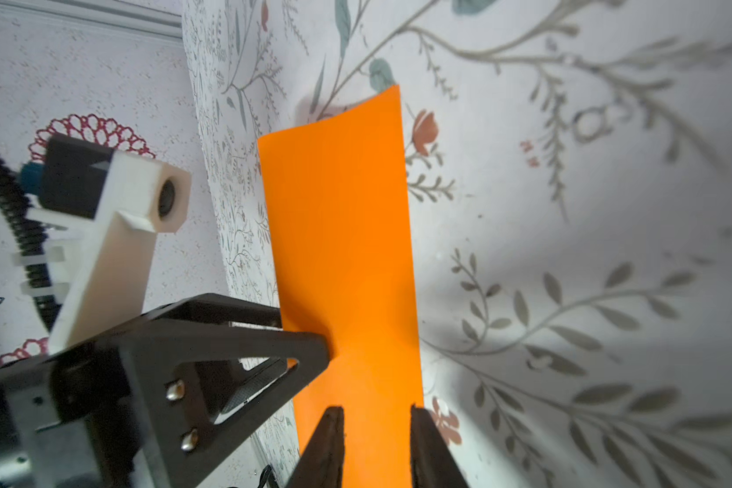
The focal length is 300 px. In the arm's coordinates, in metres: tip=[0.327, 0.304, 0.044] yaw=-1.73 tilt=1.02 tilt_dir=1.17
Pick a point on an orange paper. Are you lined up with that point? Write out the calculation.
Orange paper: at (333, 163)
Going straight down, the gripper lands at: (434, 392)
Offset right in the picture: about -0.058 m
Offset up in the picture: about 0.076 m
Picture right, in the arm's axes = (cos(yaw), sin(yaw)) = (cos(-1.73), sin(-1.73)) = (-0.159, -0.987)
Picture up, in the arm's axes = (-sin(yaw), cos(yaw)) = (0.987, -0.159)
Move = offset right * picture right + offset up * picture up = -0.058 * (-0.159, -0.987) + 0.076 * (0.987, -0.159) = (0.084, 0.045) m
Goal = tip + move = (0.327, 0.304) + (0.084, 0.045) = (0.411, 0.349) m
Distance to move = sqrt(0.084^2 + 0.045^2) = 0.095 m
Lined up (within 0.02 m)? 0.095 >= 0.02, so no
